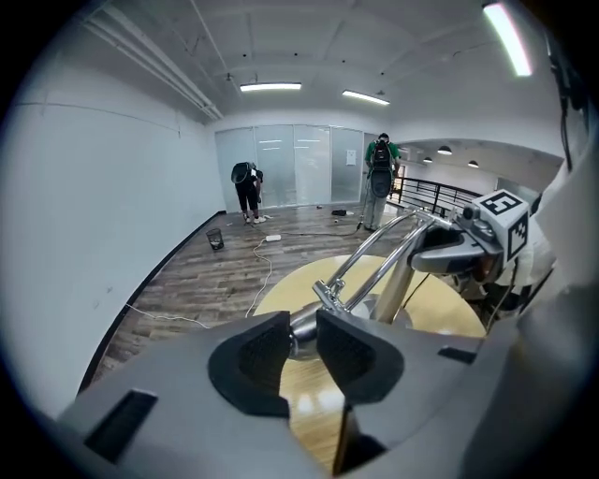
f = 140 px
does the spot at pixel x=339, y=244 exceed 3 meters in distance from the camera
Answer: no
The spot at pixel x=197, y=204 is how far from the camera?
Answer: 2.82 meters
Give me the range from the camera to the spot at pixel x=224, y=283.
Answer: 1.41 meters
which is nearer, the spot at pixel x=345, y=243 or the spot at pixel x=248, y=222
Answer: the spot at pixel x=345, y=243
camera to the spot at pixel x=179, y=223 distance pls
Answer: 2.17 meters
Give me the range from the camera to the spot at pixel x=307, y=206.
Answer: 4.38 meters
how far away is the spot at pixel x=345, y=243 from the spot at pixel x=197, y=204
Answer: 3.37 meters
